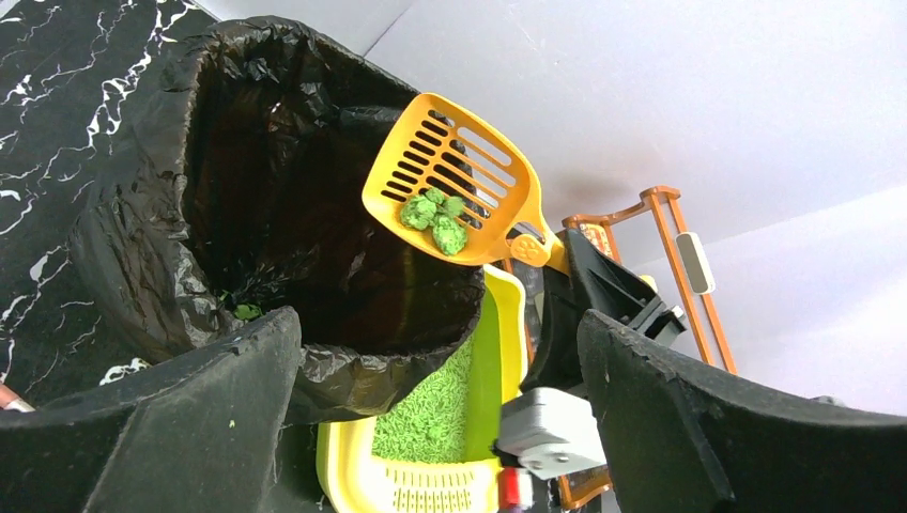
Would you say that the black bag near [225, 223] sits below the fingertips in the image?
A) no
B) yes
A
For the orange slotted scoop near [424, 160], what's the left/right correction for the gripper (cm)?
Left 1.3 cm.
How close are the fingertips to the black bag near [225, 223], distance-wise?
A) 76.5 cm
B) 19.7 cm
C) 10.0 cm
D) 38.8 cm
D
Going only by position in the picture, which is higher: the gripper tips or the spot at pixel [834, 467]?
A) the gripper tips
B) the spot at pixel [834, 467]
A
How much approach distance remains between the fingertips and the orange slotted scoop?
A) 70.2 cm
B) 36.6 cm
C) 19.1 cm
C
